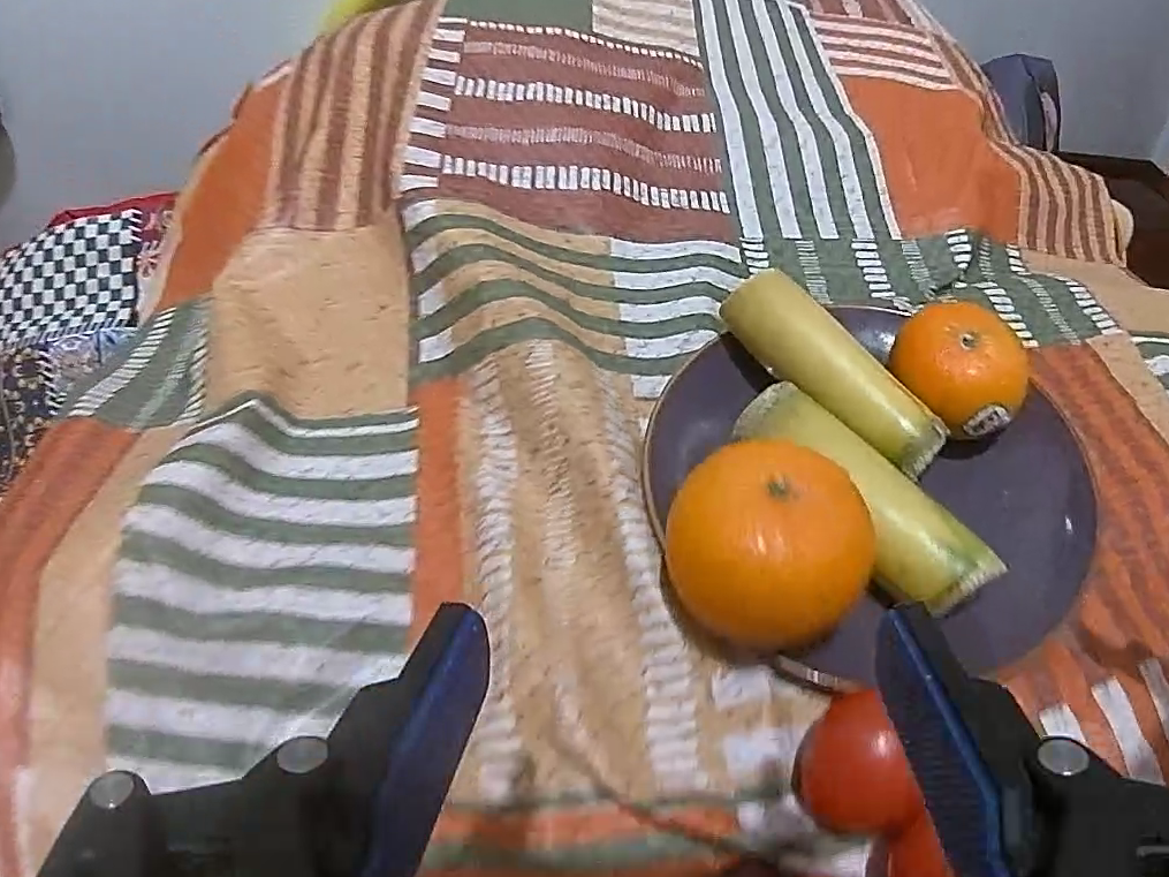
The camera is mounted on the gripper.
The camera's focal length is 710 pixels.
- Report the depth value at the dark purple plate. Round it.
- 11 inches
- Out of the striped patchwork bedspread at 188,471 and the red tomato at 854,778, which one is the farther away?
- the striped patchwork bedspread
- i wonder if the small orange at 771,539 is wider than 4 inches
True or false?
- false
